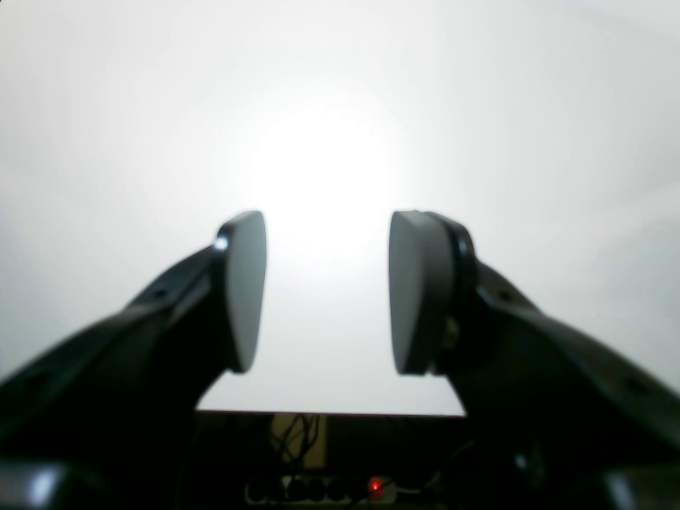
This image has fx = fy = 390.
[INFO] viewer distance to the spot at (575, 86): 0.274 metres.
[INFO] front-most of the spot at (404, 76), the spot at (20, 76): The spot at (404, 76).
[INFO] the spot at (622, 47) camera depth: 0.280 metres.
